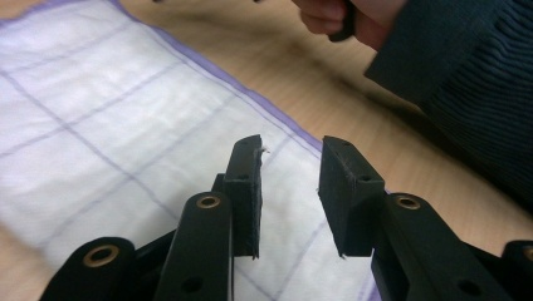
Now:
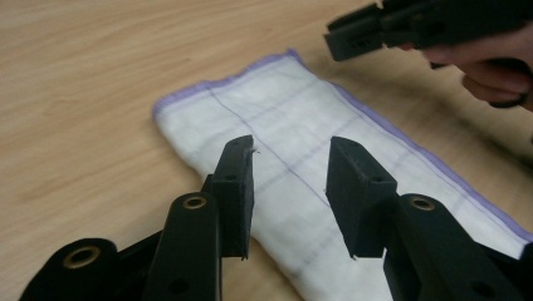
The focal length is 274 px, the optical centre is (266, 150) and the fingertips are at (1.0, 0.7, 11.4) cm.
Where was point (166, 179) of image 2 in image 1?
out of view
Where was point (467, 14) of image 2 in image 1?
out of view
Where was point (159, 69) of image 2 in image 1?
out of view
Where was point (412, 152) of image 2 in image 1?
[238, 95]
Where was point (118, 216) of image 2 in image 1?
out of view
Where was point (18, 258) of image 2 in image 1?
out of view
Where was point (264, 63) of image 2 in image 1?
[58, 3]
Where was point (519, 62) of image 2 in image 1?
out of view
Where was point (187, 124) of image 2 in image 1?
out of view
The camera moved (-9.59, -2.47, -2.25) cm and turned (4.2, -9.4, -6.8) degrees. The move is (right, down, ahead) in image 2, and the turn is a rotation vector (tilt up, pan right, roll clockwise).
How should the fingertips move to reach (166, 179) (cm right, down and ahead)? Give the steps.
Match in image 1: out of view, so can't triangulate
Estimated depth ≈ 16.7 cm
Right of the camera = (x − centre x) × depth / focal length = (166 − 266) × 16.7 / 274 = -6.1 cm
Down from the camera = (y − centre y) × depth / focal length = (179 − 150) × 16.7 / 274 = 1.8 cm
Offset = (right, down, depth) − fingertips = (-6.1, 1.8, 16.7) − (1.0, 0.7, 11.4) = (-7.1, 1.1, 5.3) cm
If I closed now, would that point be between the fingertips? no
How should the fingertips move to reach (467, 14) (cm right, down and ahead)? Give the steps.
Match in image 1: out of view, so can't triangulate
Estimated depth ≈ 15.7 cm
Right of the camera = (x − centre x) × depth / focal length = (467 − 266) × 15.7 / 274 = 11.5 cm
Down from the camera = (y − centre y) × depth / focal length = (14 − 150) × 15.7 / 274 = -7.8 cm
Offset = (right, down, depth) − fingertips = (11.5, -7.8, 15.7) − (1.0, 0.7, 11.4) = (10.5, -8.5, 4.3) cm
If I closed now, would that point be between the fingertips? no
